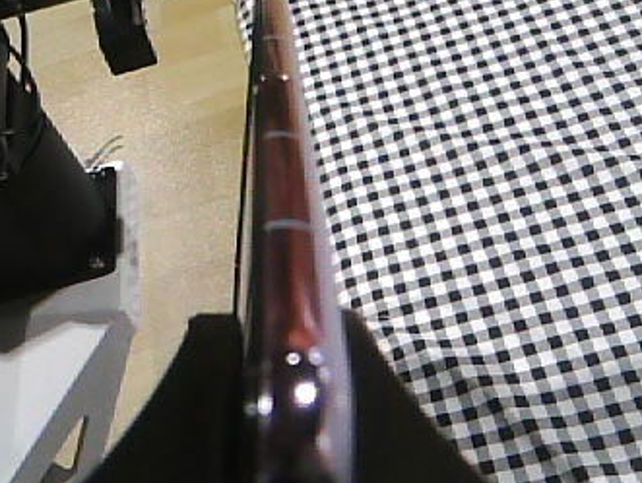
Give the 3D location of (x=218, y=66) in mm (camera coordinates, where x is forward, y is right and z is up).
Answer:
(1821, -197, 336)

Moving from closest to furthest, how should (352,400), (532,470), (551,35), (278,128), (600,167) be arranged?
(352,400), (278,128), (532,470), (600,167), (551,35)

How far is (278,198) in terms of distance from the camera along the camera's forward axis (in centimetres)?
11.9

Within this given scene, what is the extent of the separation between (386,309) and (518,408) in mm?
134

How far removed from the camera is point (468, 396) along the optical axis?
2.450ft

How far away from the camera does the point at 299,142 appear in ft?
0.44

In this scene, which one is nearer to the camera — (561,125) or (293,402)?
(293,402)

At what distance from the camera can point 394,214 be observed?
0.86 m

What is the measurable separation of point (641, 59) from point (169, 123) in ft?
3.41

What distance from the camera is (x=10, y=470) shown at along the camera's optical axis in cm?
49.9

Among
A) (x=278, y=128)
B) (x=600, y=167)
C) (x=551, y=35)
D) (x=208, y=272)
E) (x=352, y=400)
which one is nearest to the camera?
(x=352, y=400)

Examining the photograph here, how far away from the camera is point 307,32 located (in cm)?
102.0

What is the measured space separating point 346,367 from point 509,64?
874 millimetres

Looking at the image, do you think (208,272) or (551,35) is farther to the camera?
(208,272)

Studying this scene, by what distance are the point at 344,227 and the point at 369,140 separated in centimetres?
10.7

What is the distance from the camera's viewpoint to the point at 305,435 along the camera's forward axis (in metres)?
0.10

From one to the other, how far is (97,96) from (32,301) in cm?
137.5

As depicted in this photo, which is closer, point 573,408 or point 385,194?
point 573,408

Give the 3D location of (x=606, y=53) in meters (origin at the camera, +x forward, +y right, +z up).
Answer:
(0.912, 0.270, 0.179)

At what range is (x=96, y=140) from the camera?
177.9cm

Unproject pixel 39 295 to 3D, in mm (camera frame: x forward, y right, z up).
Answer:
(549, -161, -31)

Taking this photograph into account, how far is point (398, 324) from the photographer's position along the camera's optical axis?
0.80m
